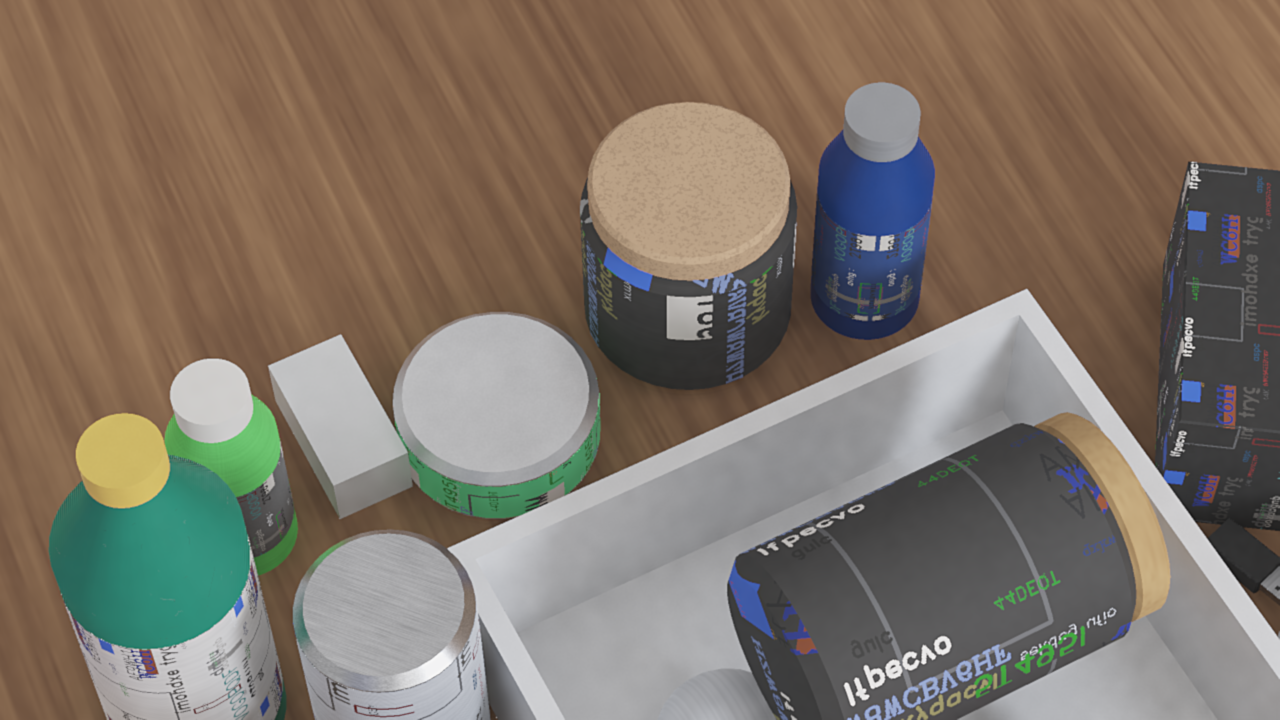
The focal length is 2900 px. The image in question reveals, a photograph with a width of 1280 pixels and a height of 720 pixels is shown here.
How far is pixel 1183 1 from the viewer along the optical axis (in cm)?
134.9

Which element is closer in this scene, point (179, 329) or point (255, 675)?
point (255, 675)

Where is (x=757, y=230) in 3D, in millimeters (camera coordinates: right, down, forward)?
(47, -52, 1163)

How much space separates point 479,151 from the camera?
130.5 centimetres

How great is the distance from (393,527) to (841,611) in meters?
0.25

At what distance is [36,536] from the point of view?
3.931 ft

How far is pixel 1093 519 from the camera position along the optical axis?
1.04 m

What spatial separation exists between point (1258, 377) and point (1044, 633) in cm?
17.1

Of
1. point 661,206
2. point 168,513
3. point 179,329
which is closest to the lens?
point 168,513

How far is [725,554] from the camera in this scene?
118.7cm

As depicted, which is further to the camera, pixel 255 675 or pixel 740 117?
pixel 740 117

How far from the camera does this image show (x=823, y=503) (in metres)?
1.20

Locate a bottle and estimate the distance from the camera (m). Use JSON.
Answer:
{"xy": [236, 452], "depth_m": 1.118}

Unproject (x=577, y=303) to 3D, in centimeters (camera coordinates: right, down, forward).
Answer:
(-2.7, -2.5, 125.9)

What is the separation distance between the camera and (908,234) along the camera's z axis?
1189mm

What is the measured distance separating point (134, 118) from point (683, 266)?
30.3cm

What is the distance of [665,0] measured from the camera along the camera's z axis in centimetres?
135.2

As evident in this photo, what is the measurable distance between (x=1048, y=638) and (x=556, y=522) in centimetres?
19.6
